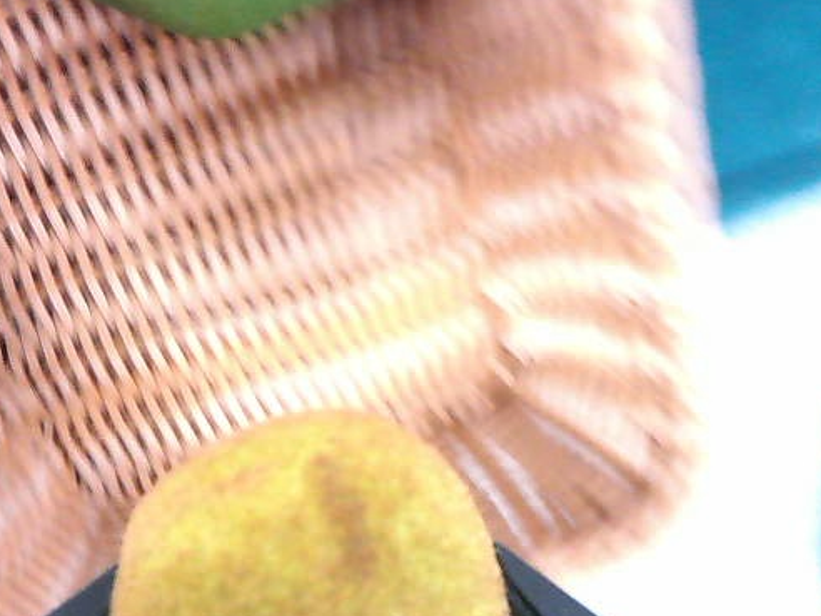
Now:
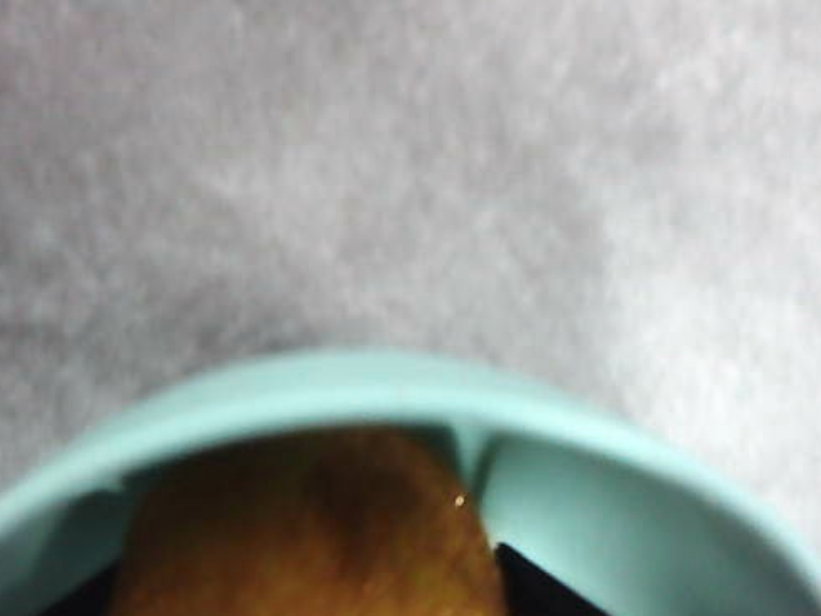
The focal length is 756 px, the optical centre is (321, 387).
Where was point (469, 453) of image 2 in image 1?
out of view
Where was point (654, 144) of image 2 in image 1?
out of view
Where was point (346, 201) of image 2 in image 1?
out of view
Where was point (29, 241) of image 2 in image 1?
out of view
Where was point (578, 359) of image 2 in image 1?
out of view
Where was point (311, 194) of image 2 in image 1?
out of view
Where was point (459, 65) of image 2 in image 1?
out of view
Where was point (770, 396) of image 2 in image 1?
out of view
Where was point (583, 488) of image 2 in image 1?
out of view
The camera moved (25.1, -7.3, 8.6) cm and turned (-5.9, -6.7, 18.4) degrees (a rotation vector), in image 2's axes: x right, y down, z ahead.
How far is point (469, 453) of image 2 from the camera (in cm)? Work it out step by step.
Match in image 1: out of view, so can't triangulate
Depth by eye: about 13.0 cm
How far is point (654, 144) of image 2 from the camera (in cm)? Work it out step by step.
Match in image 1: out of view, so can't triangulate
Depth by eye: about 11.1 cm
